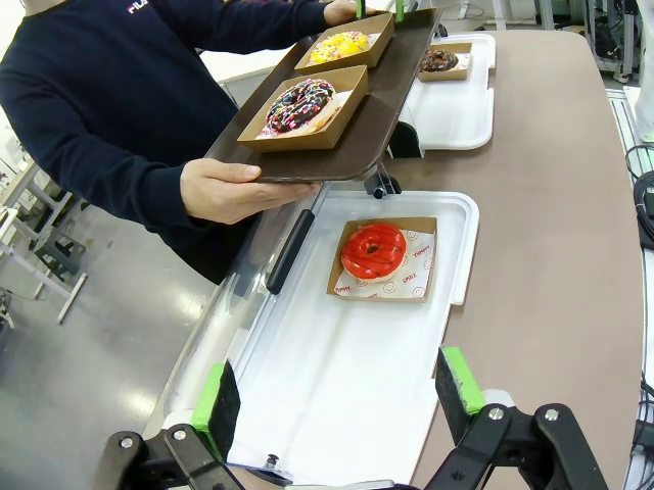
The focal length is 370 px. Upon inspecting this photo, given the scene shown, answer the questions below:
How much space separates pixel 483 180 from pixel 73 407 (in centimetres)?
257.6

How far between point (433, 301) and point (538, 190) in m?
0.250

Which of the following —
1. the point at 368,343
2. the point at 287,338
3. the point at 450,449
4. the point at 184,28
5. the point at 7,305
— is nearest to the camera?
the point at 450,449

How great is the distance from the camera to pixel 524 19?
83.16 inches

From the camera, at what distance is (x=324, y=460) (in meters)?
0.396

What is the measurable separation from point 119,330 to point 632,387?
2.476 m

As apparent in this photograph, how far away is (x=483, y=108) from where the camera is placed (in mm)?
624

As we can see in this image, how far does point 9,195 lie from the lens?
89.04 inches

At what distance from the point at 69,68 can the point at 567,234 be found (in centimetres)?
79.6

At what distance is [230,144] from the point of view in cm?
48.9

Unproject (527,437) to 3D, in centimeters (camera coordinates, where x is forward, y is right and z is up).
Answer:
(8.1, 5.5, -5.1)

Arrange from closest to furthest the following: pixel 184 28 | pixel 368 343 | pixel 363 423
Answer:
1. pixel 363 423
2. pixel 368 343
3. pixel 184 28

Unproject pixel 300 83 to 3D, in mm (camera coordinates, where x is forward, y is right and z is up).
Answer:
(459, -33, 222)

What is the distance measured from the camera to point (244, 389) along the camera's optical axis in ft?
1.616

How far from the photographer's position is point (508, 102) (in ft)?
2.082

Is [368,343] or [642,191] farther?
[642,191]

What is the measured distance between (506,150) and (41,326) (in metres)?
3.527

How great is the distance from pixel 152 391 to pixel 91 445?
61.0 centimetres

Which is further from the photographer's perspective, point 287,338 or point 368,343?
point 287,338

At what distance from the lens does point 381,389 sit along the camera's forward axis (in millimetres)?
427

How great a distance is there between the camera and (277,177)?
0.401m

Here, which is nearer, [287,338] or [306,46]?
[287,338]

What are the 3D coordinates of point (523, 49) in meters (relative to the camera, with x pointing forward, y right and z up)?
(0.719, 0.482, 0.489)
